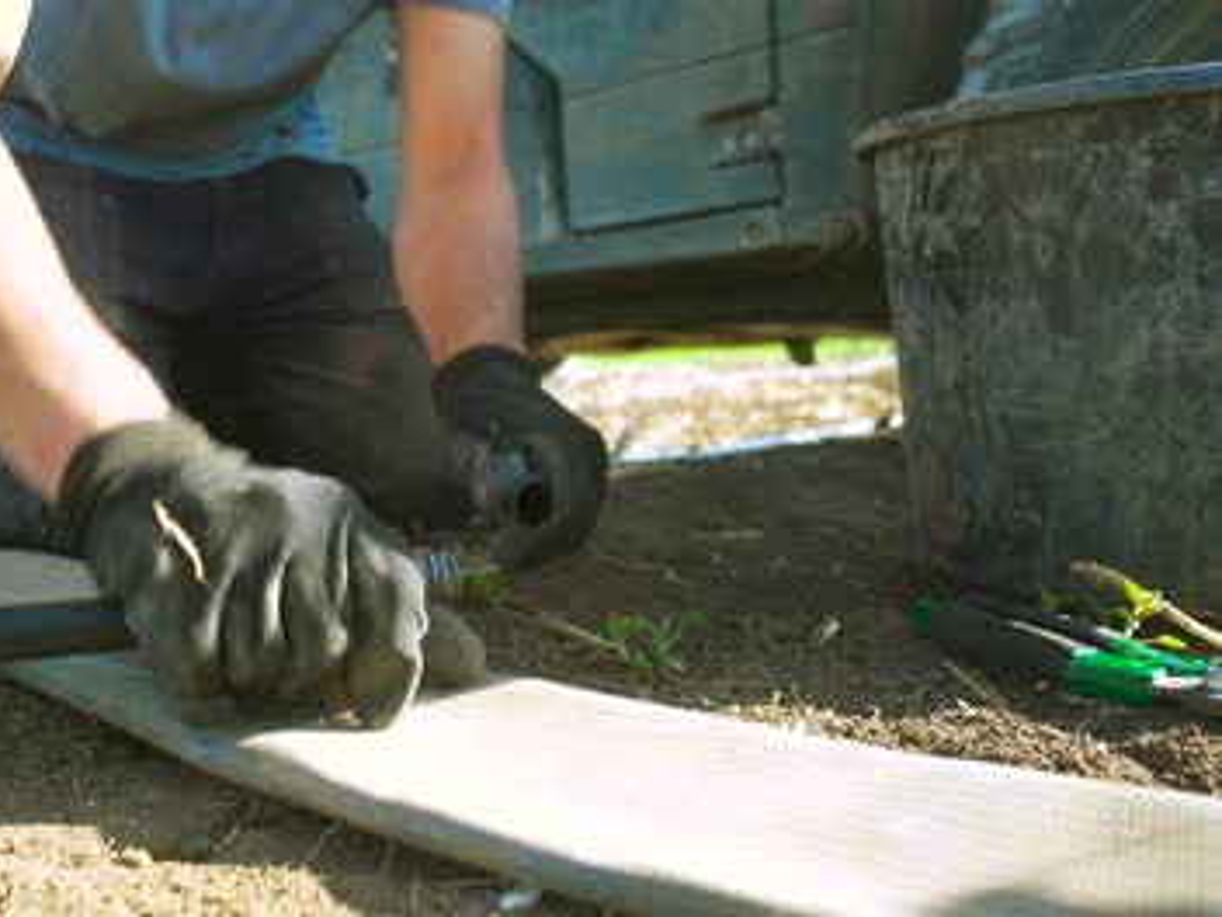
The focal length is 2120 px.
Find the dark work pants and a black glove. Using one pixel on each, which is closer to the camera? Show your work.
Dark work pants: at (216, 345), depth ≈ 139.9 cm
Black glove: at (244, 574), depth ≈ 88.8 cm
Compare the depths: 88.8 < 139.9
Closer: black glove
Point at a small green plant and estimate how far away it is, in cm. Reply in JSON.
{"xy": [650, 640], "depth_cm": 106.5}
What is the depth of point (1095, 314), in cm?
100.2
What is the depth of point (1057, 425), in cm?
102.2
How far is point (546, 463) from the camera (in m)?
1.110
